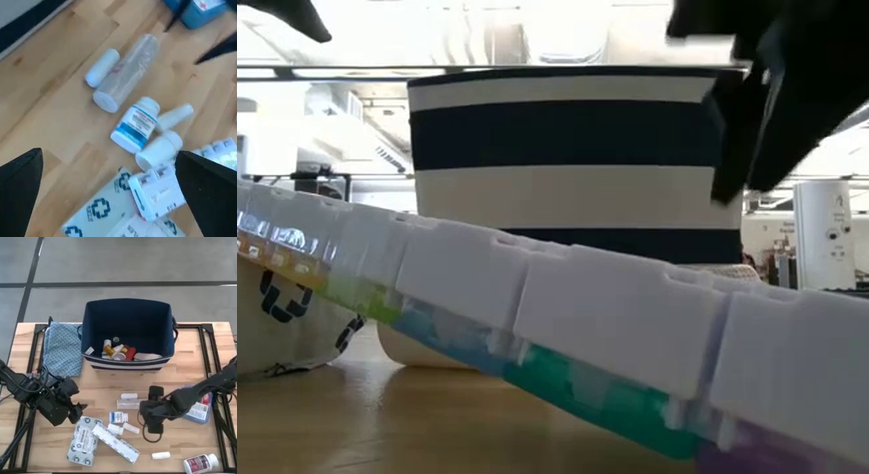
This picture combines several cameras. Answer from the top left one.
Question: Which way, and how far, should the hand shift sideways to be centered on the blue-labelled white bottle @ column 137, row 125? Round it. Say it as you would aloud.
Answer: right six centimetres

